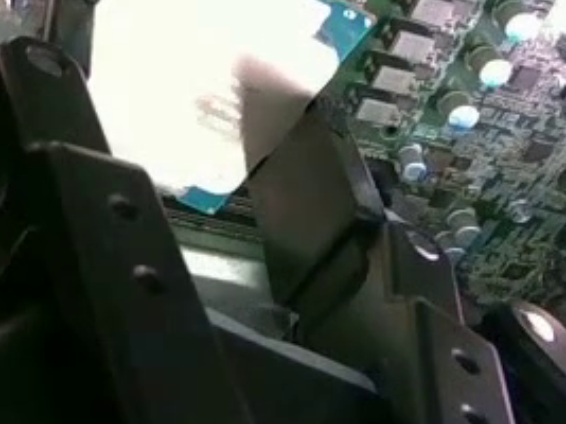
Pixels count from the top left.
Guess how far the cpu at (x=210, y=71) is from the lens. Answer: About 151mm.
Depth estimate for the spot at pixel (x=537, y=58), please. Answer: Approximately 232mm.
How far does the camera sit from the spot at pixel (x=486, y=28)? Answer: Estimated at 224mm.
